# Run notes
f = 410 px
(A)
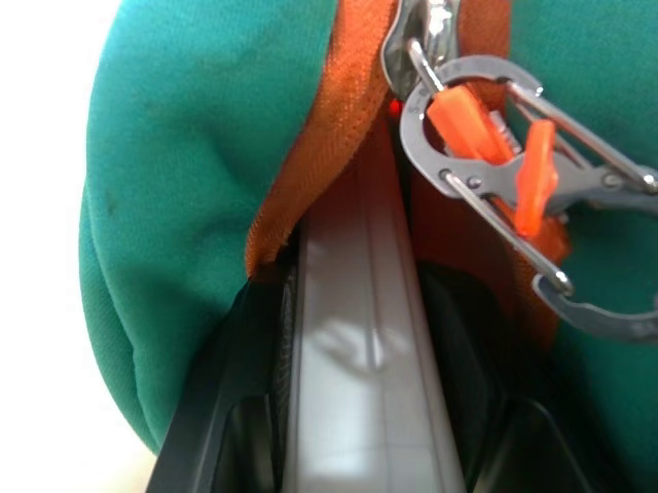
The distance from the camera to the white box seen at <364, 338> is 7.2 centimetres.
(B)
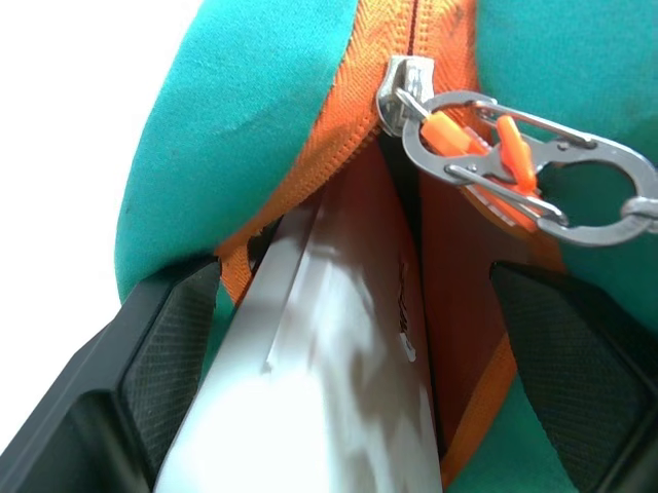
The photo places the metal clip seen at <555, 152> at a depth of 6.9 centimetres.
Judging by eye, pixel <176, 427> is 7.4 centimetres from the camera.
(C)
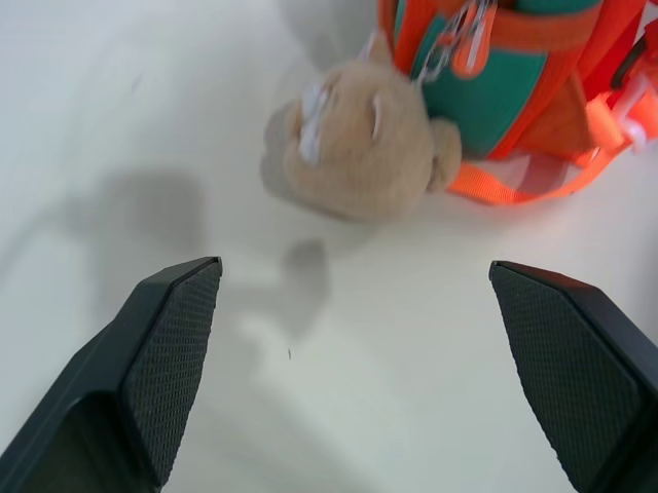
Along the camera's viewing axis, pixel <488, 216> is 19.0 centimetres out.
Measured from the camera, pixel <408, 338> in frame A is 7.1 centimetres away.
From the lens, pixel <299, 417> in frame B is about 7.6 centimetres away.
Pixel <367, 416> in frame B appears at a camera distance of 9.9 centimetres.
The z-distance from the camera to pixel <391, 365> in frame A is 6.8 centimetres.
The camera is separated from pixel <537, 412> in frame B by 8.2 centimetres.
